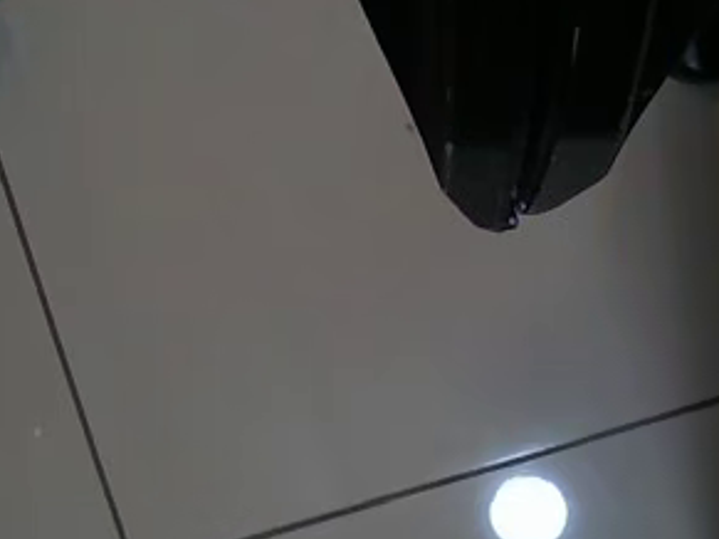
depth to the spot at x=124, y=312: 20 inches.
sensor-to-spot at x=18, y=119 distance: 19 inches.
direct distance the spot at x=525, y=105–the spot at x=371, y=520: 17 inches.
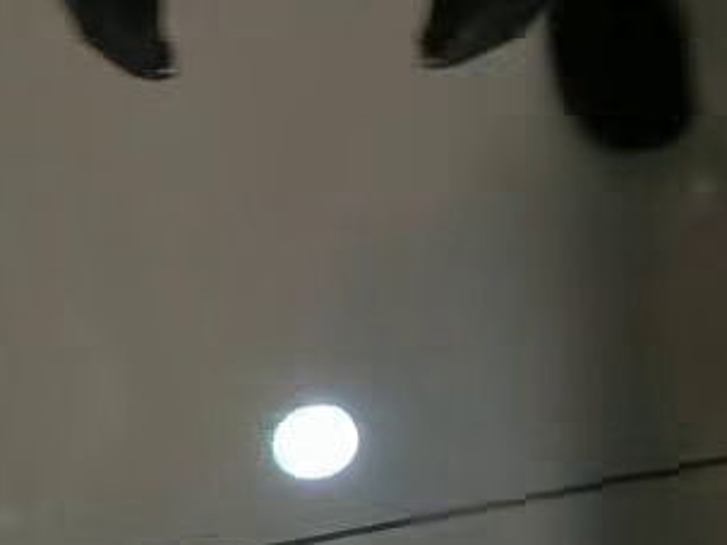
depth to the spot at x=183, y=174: 17 inches.
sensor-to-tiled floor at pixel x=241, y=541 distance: 18 inches.
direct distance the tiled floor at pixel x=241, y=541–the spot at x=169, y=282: 5 inches.
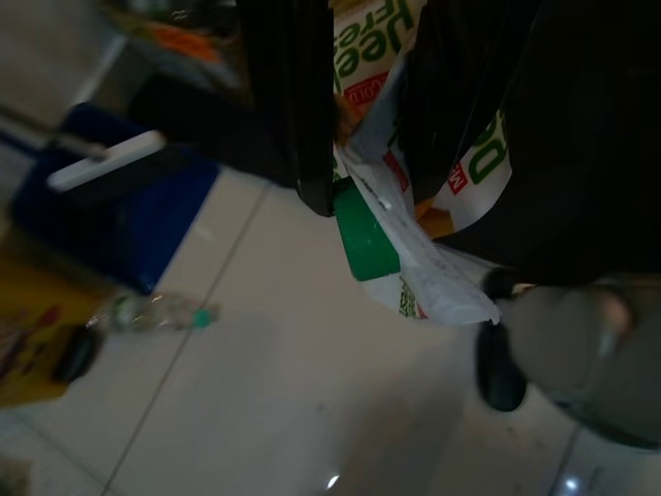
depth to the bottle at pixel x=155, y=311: 26 inches.
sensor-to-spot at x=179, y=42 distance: 25 inches.
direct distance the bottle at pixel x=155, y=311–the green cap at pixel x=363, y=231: 25 inches.
